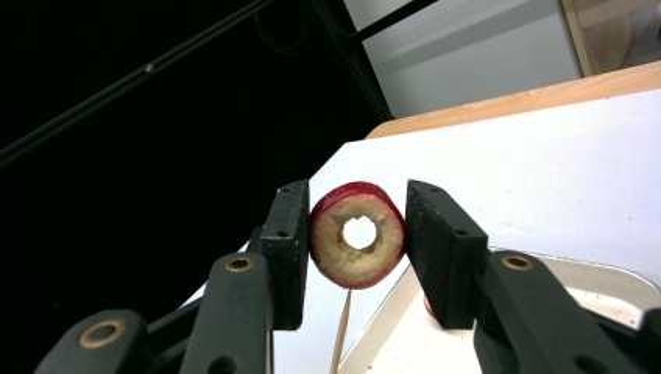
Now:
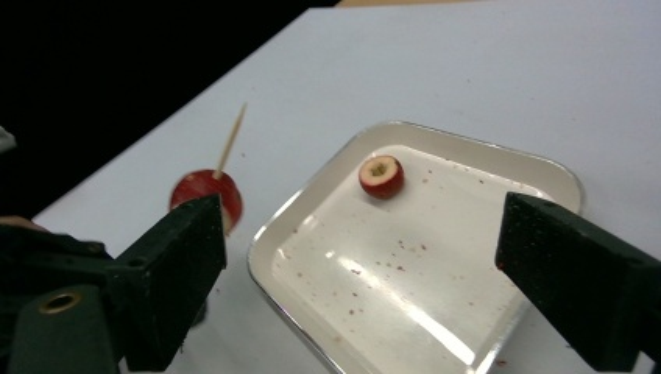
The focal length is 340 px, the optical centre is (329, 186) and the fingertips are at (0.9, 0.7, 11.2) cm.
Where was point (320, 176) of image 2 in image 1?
[387, 304]
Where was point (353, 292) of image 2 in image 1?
out of view
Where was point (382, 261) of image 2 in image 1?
out of view
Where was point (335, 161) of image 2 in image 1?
[399, 287]
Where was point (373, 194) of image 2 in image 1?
[440, 320]
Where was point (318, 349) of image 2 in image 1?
out of view
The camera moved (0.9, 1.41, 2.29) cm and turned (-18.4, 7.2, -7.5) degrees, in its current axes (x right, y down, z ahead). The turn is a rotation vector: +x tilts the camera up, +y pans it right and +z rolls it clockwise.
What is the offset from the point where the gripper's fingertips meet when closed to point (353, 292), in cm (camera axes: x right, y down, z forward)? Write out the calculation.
In image 1: out of view, so can't triangulate
Estimated depth ≈ 18.9 cm
Right of the camera = (x - centre x) · depth / focal length = (353 - 329) · 18.9 / 340 = 1.3 cm
Down from the camera = (y - centre y) · depth / focal length = (292 - 186) · 18.9 / 340 = 5.9 cm
Offset = (right, down, depth) - fingertips = (1.3, 5.9, 18.9) - (0.9, 0.7, 11.2) = (0.4, 5.2, 7.7) cm
If I closed now, would that point be between the fingertips? no
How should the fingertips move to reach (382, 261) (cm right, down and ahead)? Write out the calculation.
In image 1: out of view, so can't triangulate
Estimated depth ≈ 19.5 cm
Right of the camera = (x - centre x) · depth / focal length = (382 - 329) · 19.5 / 340 = 3.0 cm
Down from the camera = (y - centre y) · depth / focal length = (261 - 186) · 19.5 / 340 = 4.3 cm
Offset = (right, down, depth) - fingertips = (3.0, 4.3, 19.5) - (0.9, 0.7, 11.2) = (2.1, 3.6, 8.3) cm
If I closed now, would that point be between the fingertips? no
